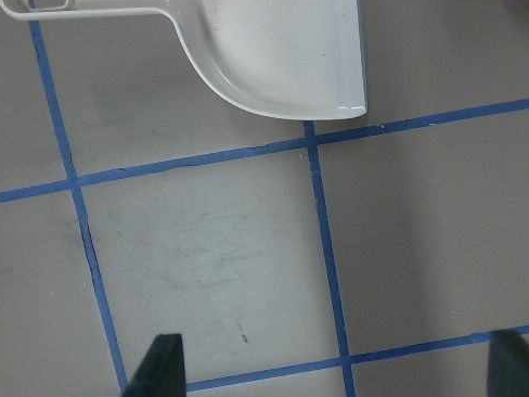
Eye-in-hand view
[request] The dustpan at (269,30) sideways from the fingers: how far?
[reply] left 0.047 m
[request] Along the approach vector, what's the offset from the TCP to the dustpan at (269,30)?
[reply] 0.350 m
